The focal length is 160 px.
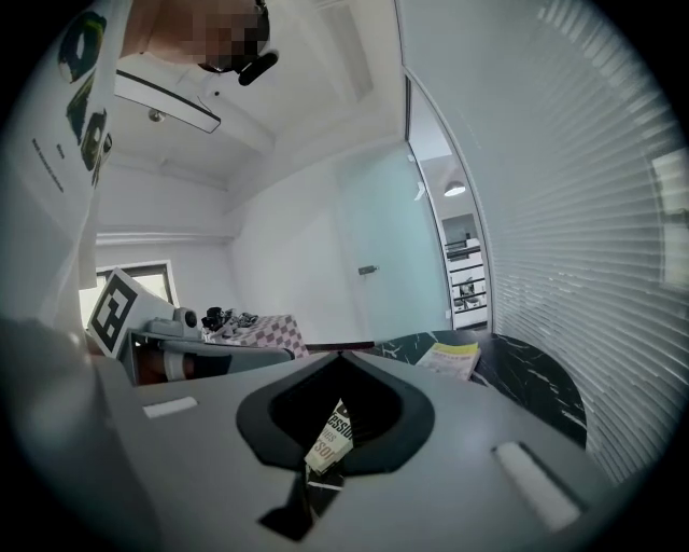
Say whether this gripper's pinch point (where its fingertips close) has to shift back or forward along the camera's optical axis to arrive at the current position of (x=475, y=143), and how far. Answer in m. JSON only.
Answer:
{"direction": "forward", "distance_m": 0.374}

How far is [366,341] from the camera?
1.846 meters

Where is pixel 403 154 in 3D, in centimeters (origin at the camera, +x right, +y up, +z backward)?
(65.8, 133.6, -155.2)

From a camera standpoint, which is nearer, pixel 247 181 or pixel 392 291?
pixel 392 291

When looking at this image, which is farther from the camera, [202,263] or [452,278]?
[202,263]

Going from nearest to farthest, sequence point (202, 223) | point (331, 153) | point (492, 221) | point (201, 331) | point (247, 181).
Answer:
1. point (492, 221)
2. point (201, 331)
3. point (331, 153)
4. point (202, 223)
5. point (247, 181)

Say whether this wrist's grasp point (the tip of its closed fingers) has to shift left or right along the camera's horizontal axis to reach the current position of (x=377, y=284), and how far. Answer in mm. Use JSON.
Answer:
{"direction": "right", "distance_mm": 358}

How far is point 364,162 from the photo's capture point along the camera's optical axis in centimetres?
168.1

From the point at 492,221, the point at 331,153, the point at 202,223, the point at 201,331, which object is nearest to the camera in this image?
the point at 492,221

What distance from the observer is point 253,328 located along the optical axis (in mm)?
1261

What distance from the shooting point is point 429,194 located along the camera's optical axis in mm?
1524

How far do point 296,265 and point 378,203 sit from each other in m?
1.257

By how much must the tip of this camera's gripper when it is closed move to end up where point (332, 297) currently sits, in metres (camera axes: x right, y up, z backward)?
(-0.151, -0.245, -1.828)

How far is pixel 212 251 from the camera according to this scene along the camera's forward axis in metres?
2.237

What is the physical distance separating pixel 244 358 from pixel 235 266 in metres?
2.960

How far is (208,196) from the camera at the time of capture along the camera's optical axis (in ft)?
6.995

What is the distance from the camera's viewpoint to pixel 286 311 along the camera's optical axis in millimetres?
2169

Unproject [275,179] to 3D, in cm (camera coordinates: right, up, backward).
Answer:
(-102.7, 135.8, -208.2)

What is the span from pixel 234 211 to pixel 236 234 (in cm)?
41.8

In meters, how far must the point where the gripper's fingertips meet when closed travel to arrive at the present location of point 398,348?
0.653

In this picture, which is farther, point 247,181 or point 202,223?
point 247,181

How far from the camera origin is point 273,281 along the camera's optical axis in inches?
86.38

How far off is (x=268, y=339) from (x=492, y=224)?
1.635 metres

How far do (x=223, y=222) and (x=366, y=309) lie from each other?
275.1 cm

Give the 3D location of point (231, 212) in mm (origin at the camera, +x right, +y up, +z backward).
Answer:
(-1968, 1032, -2398)

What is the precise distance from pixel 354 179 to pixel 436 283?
4.829 feet

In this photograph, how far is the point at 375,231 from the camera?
1.716m
